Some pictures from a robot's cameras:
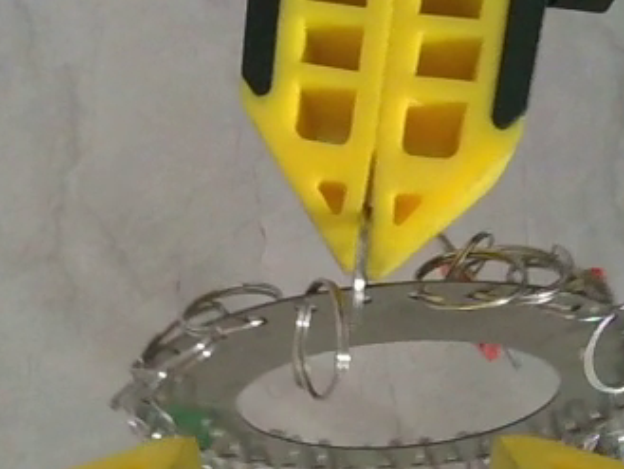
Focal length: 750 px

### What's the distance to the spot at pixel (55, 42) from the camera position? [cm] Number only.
52.9

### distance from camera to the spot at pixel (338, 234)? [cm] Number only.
13.3

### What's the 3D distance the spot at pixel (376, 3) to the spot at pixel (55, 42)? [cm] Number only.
45.9

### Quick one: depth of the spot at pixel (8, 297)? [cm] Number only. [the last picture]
42.8

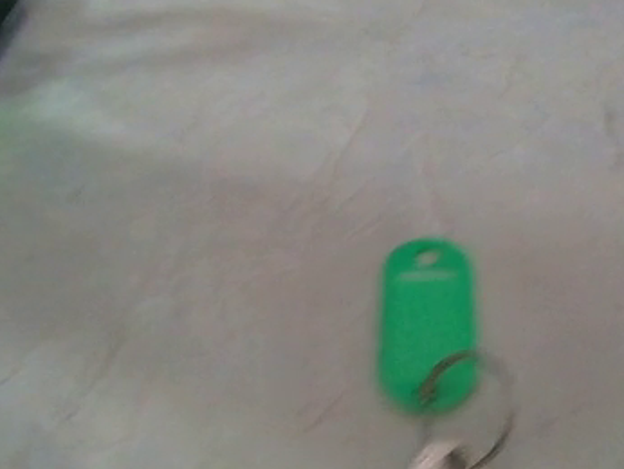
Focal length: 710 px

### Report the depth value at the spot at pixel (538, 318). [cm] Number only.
15.7

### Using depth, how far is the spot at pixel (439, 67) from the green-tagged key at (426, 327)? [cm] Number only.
10.3

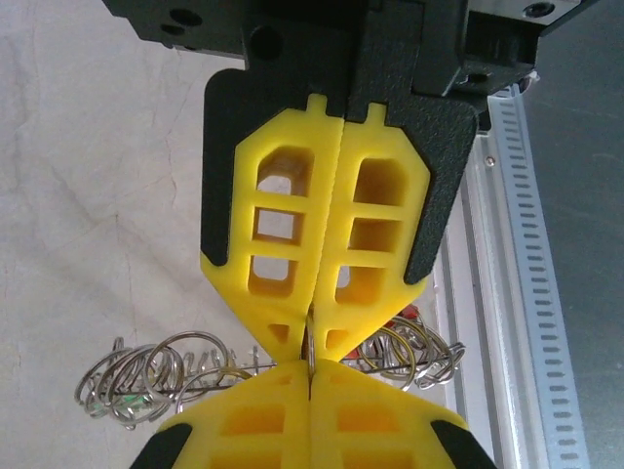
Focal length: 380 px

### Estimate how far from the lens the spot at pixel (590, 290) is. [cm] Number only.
37.8

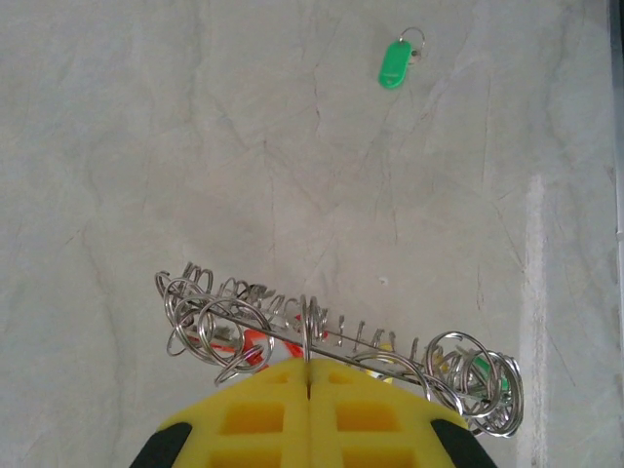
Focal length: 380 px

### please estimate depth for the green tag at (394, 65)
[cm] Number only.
33.7

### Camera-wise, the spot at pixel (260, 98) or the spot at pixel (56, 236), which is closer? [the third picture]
spot at pixel (260, 98)

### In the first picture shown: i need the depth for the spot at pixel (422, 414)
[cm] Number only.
35.1

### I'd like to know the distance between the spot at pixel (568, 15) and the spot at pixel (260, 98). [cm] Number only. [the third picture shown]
7.0

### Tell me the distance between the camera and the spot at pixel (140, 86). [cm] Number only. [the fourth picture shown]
38.4

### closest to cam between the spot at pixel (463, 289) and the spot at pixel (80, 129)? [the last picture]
spot at pixel (463, 289)

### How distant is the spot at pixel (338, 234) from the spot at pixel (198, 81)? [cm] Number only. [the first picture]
37.3

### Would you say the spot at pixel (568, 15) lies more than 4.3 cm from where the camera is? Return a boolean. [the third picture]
True

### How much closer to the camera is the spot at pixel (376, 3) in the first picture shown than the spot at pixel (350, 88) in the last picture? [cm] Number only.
22.0

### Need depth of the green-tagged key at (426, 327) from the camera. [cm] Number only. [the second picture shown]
15.7

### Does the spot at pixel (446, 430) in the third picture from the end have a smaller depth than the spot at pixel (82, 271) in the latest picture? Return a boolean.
True

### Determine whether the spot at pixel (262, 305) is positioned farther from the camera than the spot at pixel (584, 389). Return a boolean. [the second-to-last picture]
False

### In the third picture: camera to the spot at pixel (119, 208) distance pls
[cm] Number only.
32.0

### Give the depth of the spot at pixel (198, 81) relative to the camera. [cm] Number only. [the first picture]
48.4

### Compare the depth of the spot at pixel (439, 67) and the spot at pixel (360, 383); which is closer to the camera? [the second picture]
spot at pixel (360, 383)

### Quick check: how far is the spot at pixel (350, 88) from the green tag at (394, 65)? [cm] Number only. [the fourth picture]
4.4

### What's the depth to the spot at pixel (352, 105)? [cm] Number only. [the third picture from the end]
22.2

